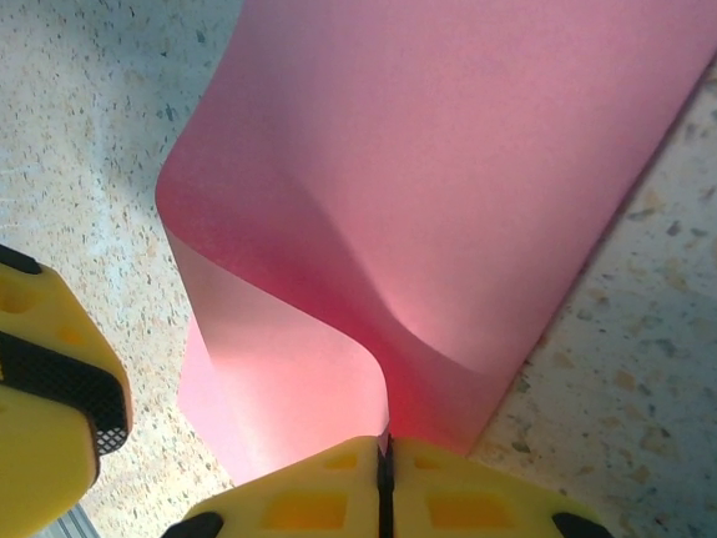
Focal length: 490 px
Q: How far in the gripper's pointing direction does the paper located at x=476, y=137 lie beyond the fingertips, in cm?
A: 1.4 centimetres
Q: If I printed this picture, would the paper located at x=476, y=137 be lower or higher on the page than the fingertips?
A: higher
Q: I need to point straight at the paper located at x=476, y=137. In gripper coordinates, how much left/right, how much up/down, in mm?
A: 15 millimetres right, 58 millimetres up
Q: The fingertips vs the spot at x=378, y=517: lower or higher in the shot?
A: higher
